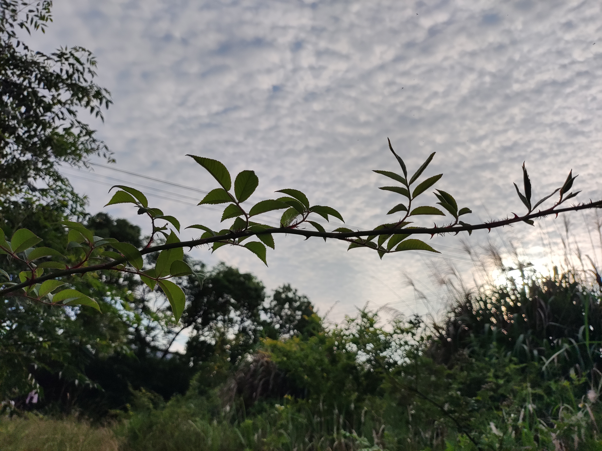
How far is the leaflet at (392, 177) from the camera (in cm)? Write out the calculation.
Edge pixels: (372, 170), (406, 184)
Real size ≈ 3.6 cm
Size in pixels = √((406 − 372)² + (184 − 170)²) = 37 px
Focal length ≈ 430 px
Depth = focal length × real size / size in pixels = 430 × 3.6 / 37 = 41.8 cm
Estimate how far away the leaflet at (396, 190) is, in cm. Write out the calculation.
Edge pixels: (378, 187), (409, 196)
Real size ≈ 3.2 cm
Size in pixels = √((409 − 378)² + (196 − 187)²) = 32 px
Depth = focal length × real size / size in pixels = 430 × 3.2 / 32 = 43.0 cm
